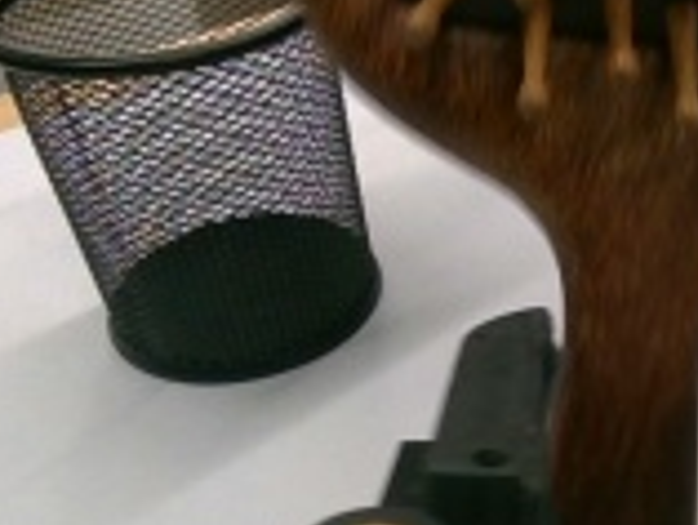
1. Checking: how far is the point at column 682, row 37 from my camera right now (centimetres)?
It's about 7.5 cm away.
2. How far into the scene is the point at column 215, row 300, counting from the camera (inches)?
Depth: 10.8 in.
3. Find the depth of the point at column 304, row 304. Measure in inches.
Around 11.1 in.
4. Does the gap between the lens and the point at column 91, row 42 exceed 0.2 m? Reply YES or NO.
YES
